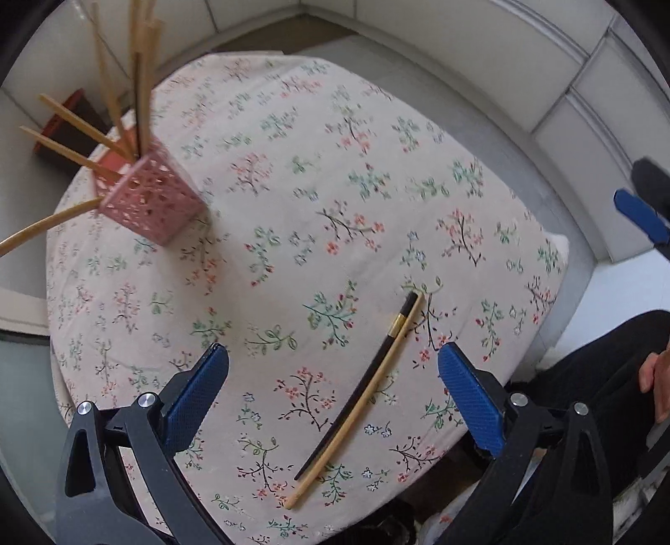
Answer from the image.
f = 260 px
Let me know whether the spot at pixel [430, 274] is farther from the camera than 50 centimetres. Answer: no
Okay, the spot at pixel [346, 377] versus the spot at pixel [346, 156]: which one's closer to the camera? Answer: the spot at pixel [346, 377]
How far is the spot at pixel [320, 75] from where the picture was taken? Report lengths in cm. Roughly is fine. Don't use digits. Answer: twenty-eight centimetres
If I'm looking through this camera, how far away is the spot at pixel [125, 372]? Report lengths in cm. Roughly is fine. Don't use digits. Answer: twenty centimetres
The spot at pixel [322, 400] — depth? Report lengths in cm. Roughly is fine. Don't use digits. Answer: twenty centimetres
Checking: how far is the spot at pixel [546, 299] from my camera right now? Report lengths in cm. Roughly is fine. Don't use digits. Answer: twenty-one centimetres
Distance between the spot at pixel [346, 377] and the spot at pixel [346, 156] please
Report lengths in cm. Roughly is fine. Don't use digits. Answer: twenty-one centimetres
